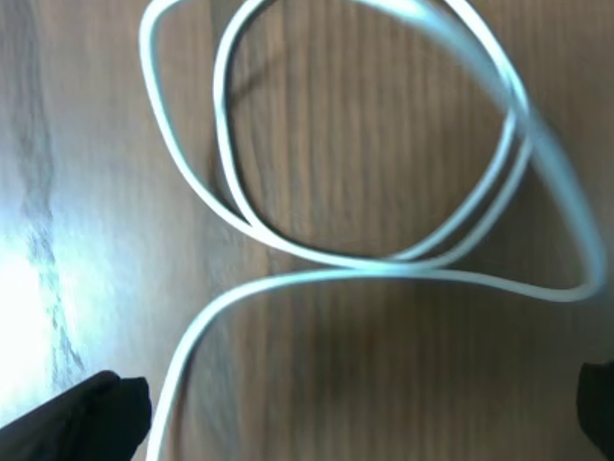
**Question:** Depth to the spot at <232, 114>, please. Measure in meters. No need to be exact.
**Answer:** 0.16 m

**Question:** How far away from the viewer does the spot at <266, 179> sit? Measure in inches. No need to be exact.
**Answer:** 6 in

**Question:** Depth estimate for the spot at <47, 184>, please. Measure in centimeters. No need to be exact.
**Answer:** 15 cm

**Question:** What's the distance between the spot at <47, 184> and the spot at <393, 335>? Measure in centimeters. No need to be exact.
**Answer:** 12 cm

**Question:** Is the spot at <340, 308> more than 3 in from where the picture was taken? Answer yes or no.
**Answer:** yes

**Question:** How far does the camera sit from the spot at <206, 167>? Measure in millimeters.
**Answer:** 161 mm

